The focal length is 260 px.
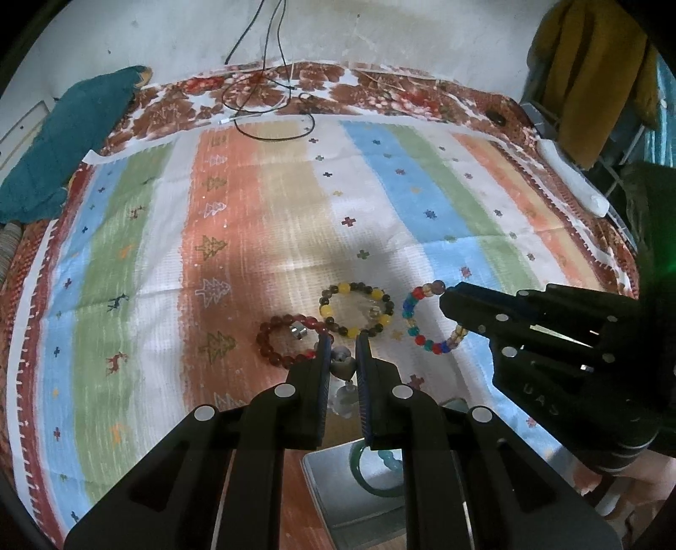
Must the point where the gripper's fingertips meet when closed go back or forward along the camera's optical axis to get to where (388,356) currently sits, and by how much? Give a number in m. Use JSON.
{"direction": "forward", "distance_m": 0.135}

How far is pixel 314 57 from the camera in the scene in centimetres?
63.6

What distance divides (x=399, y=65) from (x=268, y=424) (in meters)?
1.093

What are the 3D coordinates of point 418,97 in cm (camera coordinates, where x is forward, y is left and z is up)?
(68.5, -25.2, 60.3)

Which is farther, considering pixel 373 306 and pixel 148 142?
pixel 148 142

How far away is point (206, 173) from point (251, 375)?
1.118ft

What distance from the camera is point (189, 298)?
25.8 cm

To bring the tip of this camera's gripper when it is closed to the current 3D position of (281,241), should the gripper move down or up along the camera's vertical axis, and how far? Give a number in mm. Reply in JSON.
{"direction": "up", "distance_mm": 83}

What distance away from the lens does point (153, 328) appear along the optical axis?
23.0cm

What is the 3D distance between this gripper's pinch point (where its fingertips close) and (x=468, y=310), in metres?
0.076

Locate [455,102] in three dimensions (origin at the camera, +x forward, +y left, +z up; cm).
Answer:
(72.2, -41.2, 64.4)

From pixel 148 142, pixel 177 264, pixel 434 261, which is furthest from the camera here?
pixel 148 142

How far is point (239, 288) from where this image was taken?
279mm

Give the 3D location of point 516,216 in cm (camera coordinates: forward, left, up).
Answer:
(45.8, -37.3, 13.4)

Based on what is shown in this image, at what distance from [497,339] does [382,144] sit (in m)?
0.508

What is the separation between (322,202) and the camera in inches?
14.64

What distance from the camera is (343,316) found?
0.928 feet

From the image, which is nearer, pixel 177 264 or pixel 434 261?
pixel 177 264

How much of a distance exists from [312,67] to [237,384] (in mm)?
886

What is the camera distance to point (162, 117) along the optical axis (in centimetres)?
46.5

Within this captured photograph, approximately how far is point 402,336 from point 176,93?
872 millimetres

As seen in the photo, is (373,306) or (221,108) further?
(221,108)

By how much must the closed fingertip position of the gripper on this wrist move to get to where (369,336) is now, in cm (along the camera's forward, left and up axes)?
(14.4, -2.9, -2.6)

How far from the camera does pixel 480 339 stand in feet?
0.938

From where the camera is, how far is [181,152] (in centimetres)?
40.1

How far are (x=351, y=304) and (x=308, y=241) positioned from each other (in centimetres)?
10.1

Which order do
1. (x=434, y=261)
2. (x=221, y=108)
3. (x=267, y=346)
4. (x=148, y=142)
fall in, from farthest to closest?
(x=221, y=108), (x=148, y=142), (x=434, y=261), (x=267, y=346)
